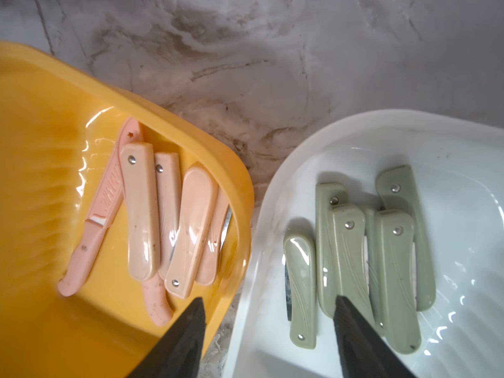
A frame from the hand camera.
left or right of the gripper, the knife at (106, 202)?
left
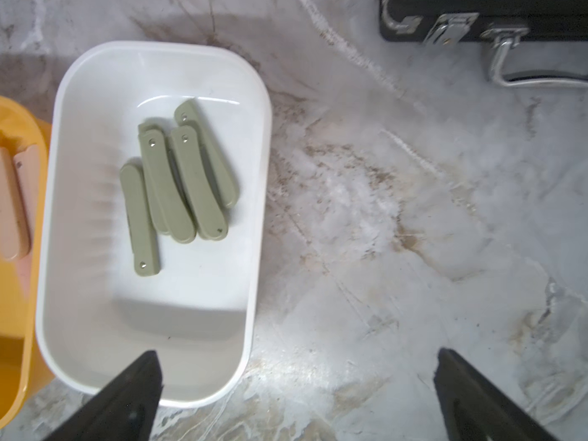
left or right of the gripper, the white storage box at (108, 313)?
left
